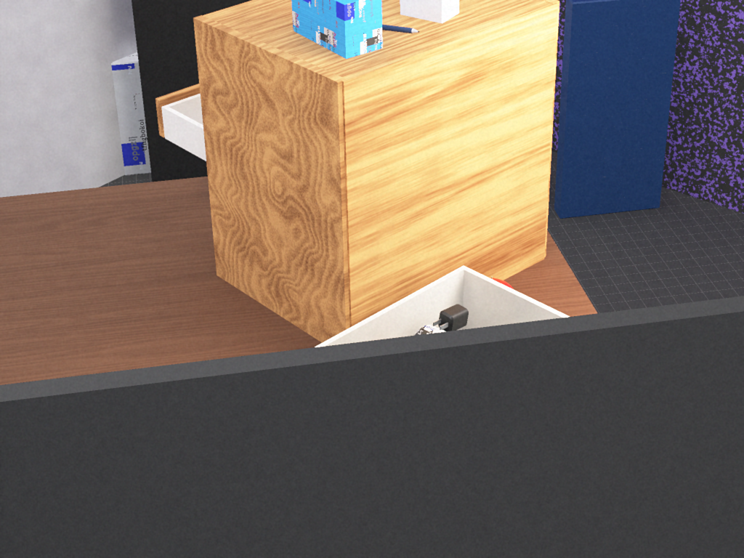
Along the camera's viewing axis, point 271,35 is 1.91 m out.
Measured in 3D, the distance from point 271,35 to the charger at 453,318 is 0.46 m.
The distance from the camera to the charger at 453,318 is 1.88 m.
